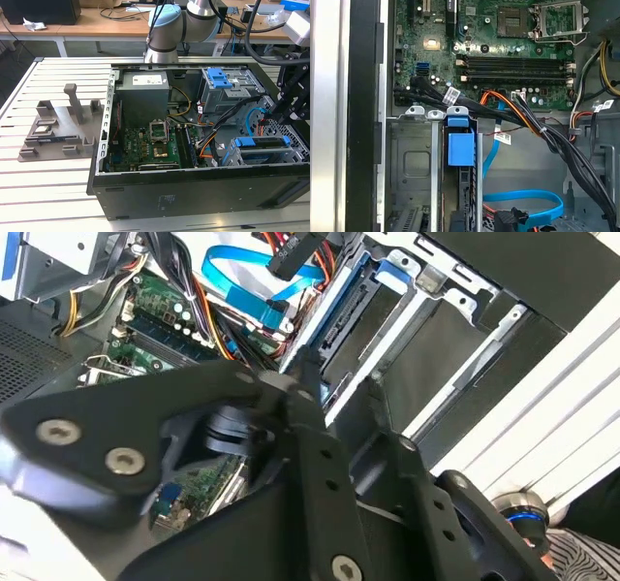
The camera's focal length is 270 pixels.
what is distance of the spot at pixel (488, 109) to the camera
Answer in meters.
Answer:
~0.299 m
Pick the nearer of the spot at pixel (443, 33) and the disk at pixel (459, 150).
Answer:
the disk at pixel (459, 150)
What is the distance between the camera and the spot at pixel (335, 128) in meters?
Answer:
~0.363 m
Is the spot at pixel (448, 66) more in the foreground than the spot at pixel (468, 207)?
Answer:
no
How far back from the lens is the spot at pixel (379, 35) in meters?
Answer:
~0.206 m
